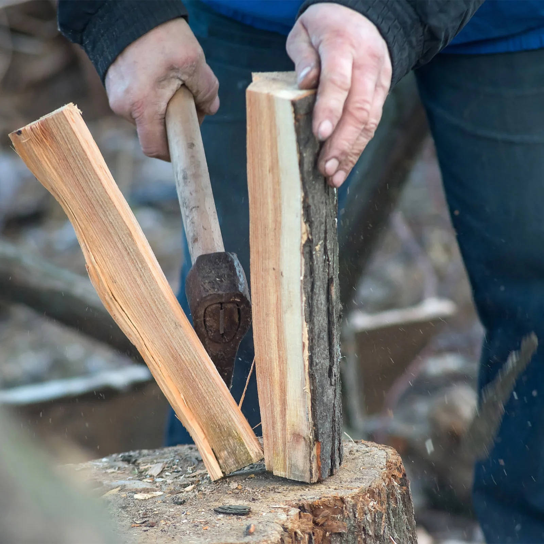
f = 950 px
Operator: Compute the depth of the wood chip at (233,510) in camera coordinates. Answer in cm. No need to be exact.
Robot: From where the picture was taken, the wood chip at (233,510) is about 80 cm away.
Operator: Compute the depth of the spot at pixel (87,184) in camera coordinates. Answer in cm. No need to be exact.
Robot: From where the picture was taken, the spot at pixel (87,184) is about 84 cm away.
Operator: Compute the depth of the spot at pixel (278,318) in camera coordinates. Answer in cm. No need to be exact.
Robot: From where the picture was taken, the spot at pixel (278,318) is about 83 cm away.
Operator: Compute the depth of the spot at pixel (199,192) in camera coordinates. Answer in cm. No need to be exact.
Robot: From where the picture was taken, the spot at pixel (199,192) is about 91 cm away.
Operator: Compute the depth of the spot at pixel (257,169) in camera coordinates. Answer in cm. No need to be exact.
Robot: From where the picture was taken, the spot at pixel (257,169) is about 80 cm away.
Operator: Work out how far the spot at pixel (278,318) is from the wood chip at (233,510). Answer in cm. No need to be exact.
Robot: Between the spot at pixel (278,318) and the wood chip at (233,510), the distance is 17 cm.
